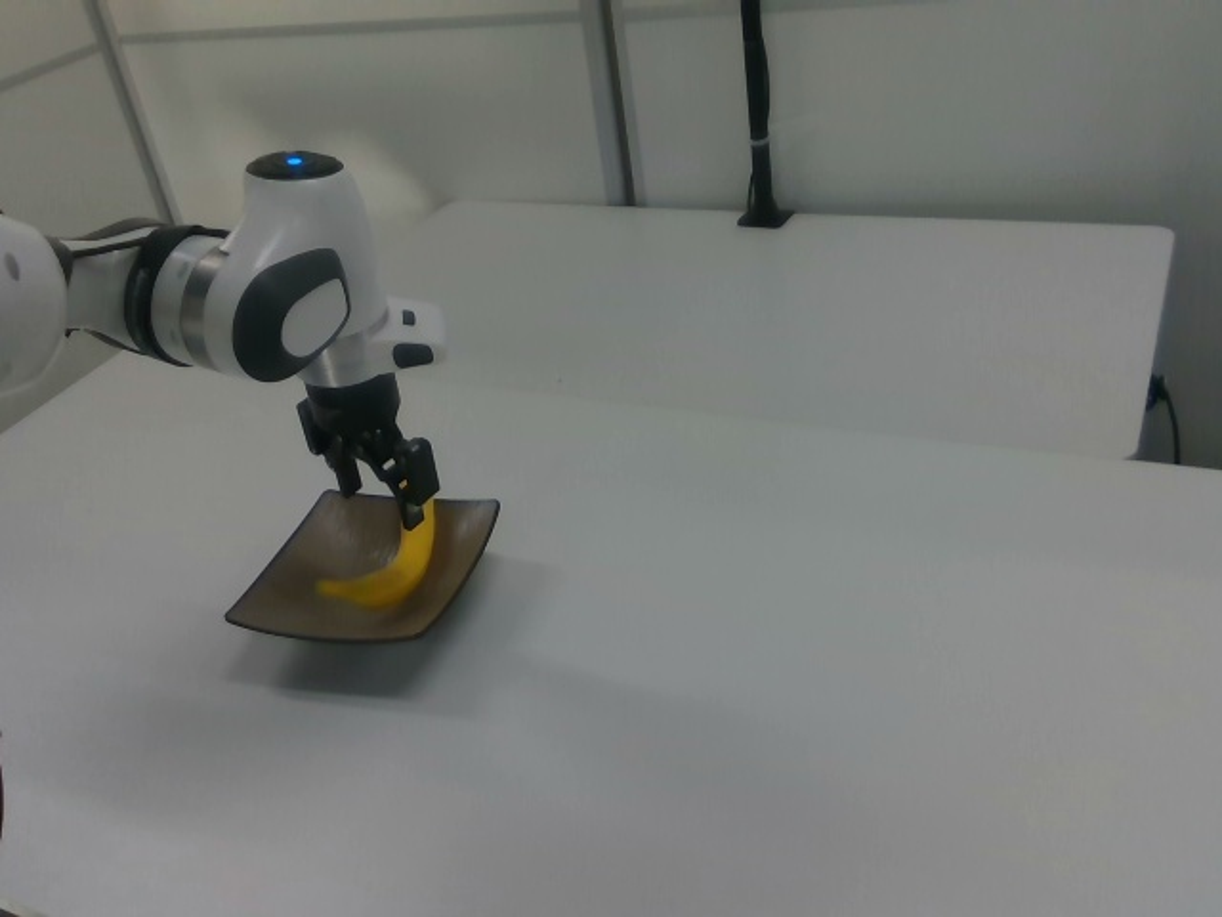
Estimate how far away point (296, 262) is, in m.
0.827
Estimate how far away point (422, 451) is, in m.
0.996
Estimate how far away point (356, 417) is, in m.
0.971
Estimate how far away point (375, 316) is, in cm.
93.0
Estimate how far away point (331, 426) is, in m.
0.980
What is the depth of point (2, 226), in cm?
61.7
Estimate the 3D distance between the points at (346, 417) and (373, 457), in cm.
5.6
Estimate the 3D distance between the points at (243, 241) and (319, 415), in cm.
19.9
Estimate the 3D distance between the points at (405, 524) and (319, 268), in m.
0.295
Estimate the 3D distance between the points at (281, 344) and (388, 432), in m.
0.194
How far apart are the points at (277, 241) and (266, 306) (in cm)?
5.2
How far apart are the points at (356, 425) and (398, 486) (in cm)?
7.6
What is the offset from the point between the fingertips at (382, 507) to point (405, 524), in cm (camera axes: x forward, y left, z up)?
-3.2, -2.7, -1.4
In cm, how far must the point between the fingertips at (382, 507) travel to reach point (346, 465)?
5.2
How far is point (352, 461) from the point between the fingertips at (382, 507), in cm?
5.2
